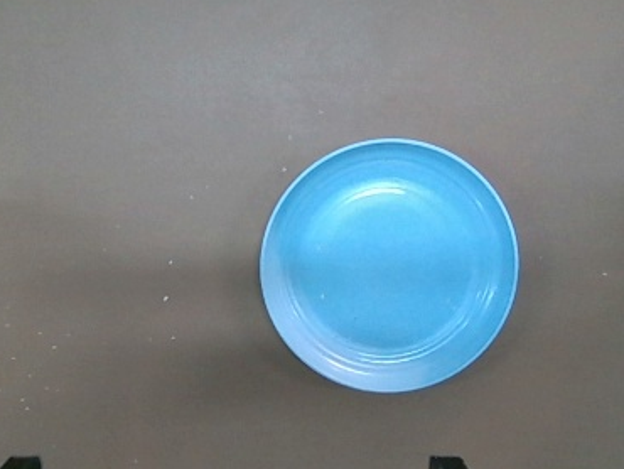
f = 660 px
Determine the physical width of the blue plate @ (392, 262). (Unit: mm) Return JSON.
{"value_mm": 199}

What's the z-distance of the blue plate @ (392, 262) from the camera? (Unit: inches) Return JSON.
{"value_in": 20.5}

